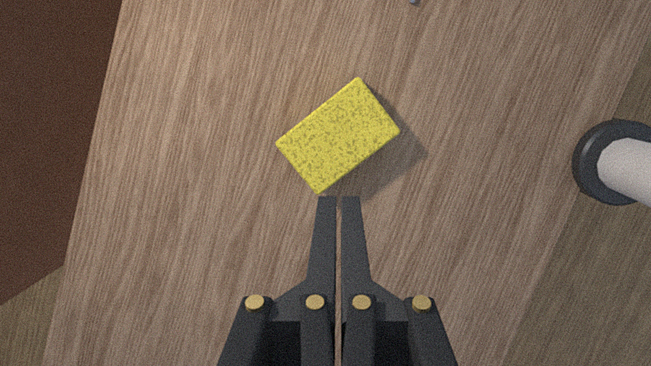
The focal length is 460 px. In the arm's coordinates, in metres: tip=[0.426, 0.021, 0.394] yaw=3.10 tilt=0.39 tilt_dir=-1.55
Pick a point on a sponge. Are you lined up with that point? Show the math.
Sponge: pixel (338, 136)
Where the gripper would land: (346, 130)
Gap right in the image ≈ -0.009 m
Gap up in the image ≈ -0.007 m
Image right, in the arm's axes = (cos(yaw), sin(yaw)) = (cos(3.10), sin(3.10)) = (-0.999, 0.042)
Image up, in the arm's axes = (-sin(yaw), cos(yaw)) = (-0.042, -0.999)
Move = gap right × image right + gap up × image up = -0.009 × (-0.999, 0.042) + (-0.007) × (-0.042, -0.999) = (0.009, 0.007) m
Goal = tip + move = (0.426, 0.021) + (0.009, 0.007) = (0.435, 0.028) m
Length of the move = √(0.009² + 0.007²) = 0.011 m
Lined up (within 0.02 m)? 0.011 < 0.02, so yes
